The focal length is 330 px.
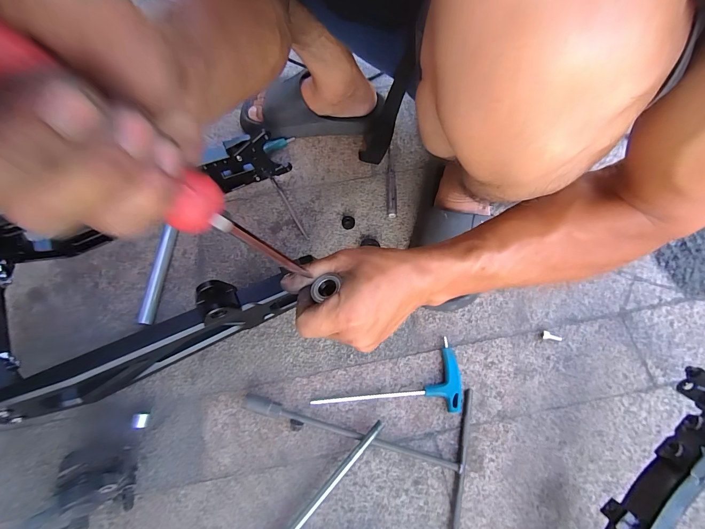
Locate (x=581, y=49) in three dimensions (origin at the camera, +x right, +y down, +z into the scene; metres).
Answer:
(0.083, -0.077, 0.118)

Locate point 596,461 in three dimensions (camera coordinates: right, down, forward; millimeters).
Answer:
(298, 241, 400)

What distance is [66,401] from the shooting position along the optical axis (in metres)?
0.389

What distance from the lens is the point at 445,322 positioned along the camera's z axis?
467mm

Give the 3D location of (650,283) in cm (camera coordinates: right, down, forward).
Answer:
(43.6, 2.8, 47.9)

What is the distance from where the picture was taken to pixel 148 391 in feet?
1.437

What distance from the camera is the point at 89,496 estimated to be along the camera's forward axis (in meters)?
0.341

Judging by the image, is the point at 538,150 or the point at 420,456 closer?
the point at 538,150

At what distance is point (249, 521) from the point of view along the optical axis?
38.4 centimetres

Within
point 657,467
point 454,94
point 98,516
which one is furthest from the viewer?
point 98,516

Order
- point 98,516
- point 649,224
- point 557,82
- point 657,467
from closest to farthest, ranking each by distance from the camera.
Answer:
point 557,82
point 649,224
point 657,467
point 98,516

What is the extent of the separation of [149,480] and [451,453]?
37.1cm

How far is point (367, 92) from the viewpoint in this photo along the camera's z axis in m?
0.546

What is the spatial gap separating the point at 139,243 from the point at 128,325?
0.433 feet

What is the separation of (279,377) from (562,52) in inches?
17.10

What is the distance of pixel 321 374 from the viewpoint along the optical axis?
0.444 metres

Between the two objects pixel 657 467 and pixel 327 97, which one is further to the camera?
pixel 327 97

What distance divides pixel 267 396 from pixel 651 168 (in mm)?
444

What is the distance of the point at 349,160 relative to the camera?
572 millimetres

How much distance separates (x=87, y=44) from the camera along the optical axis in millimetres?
94

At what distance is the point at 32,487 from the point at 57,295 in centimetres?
24.3

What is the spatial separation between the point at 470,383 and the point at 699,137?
1.139 feet

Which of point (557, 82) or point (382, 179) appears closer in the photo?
point (557, 82)
